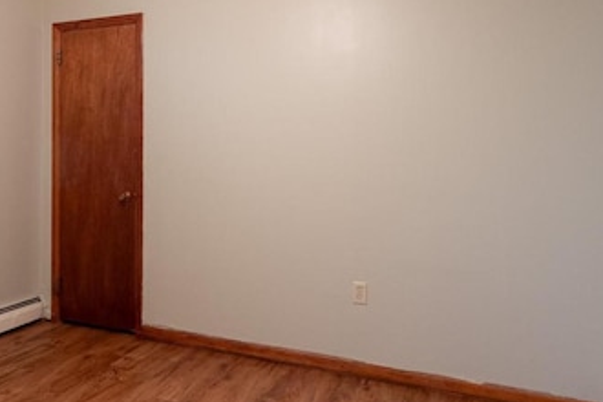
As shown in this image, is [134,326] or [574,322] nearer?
[574,322]

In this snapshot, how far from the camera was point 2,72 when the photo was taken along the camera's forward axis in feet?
12.0

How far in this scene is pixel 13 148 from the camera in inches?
150

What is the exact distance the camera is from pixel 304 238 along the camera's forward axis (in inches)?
138

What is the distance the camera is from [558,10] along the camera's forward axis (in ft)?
10.0

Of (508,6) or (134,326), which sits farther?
(134,326)

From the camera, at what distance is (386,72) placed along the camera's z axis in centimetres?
330

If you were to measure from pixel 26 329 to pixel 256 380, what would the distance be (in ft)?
5.84

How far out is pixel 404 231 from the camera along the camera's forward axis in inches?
131

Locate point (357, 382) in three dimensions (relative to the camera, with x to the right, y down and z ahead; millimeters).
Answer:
(286, 999, 3314)

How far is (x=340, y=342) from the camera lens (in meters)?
3.46

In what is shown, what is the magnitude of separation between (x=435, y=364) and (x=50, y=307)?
8.76 feet

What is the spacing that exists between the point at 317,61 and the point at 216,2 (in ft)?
2.50

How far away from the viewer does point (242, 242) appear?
3622 mm

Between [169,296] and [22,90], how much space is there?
178cm

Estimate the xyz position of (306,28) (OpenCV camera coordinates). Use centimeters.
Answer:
(1, -99, 343)

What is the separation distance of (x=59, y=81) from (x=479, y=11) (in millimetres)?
2718

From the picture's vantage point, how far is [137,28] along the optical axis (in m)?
3.76

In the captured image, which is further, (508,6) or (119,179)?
(119,179)

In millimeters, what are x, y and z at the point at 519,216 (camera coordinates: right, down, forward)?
(1050, 78, 3141)

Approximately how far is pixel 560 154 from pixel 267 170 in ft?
4.90
